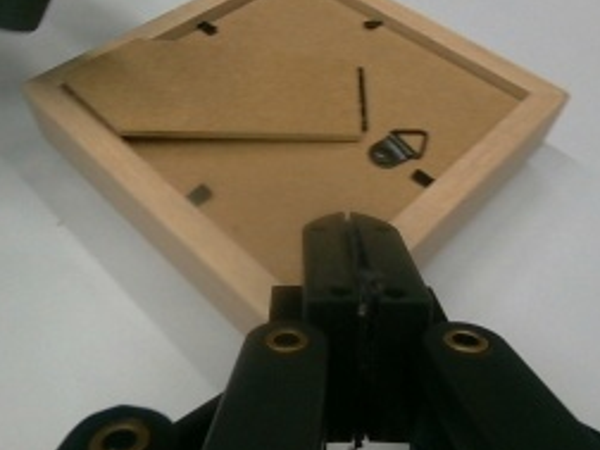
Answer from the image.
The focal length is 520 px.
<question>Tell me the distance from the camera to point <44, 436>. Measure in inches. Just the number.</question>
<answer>4.9</answer>
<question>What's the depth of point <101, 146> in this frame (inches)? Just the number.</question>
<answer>5.6</answer>
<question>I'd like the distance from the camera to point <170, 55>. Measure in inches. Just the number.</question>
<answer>6.4</answer>
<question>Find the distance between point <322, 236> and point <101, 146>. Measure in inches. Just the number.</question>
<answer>3.3</answer>
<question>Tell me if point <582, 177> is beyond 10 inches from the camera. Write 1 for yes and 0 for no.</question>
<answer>0</answer>
